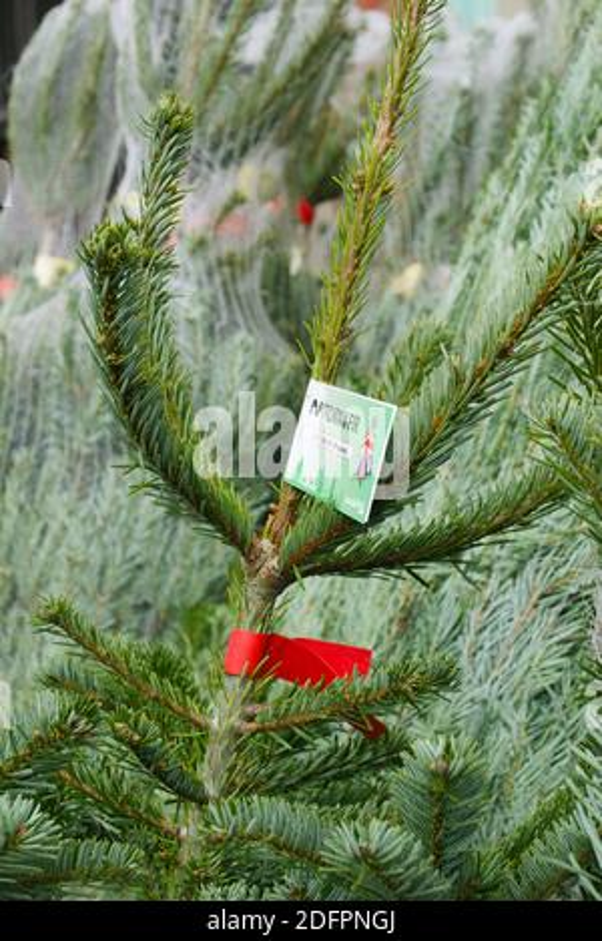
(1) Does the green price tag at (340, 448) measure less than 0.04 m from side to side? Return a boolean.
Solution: False
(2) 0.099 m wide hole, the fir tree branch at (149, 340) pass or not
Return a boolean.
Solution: True
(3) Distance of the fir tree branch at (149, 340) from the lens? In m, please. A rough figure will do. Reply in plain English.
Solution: From where the picture was taken, the fir tree branch at (149, 340) is about 1.2 m away.
